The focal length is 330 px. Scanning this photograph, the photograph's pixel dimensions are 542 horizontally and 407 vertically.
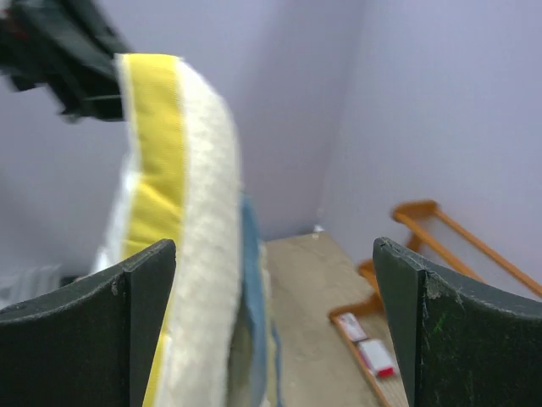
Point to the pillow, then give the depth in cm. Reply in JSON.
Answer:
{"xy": [169, 170], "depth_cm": 22.2}

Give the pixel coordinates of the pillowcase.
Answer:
[254, 271]

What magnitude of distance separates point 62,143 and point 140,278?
706mm

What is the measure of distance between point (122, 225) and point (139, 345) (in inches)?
4.79

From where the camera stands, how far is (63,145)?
67.7cm

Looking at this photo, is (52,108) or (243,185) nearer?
(52,108)

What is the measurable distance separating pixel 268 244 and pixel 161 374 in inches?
31.47

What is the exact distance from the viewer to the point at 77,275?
82.9 centimetres

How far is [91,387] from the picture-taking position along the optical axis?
8.3 cm

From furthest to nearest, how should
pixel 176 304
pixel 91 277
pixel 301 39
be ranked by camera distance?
pixel 301 39 → pixel 176 304 → pixel 91 277

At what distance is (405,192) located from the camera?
0.750 meters

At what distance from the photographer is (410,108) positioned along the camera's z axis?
707mm

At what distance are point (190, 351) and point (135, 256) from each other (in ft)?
0.382

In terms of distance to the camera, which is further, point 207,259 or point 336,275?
point 336,275

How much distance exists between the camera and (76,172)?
716 mm

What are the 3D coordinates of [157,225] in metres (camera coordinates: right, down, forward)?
(-0.076, 0.011, 0.210)

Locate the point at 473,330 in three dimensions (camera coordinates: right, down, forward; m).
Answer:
(0.044, 0.027, 0.074)

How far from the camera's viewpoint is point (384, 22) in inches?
29.04

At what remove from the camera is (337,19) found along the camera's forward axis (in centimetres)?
77.5
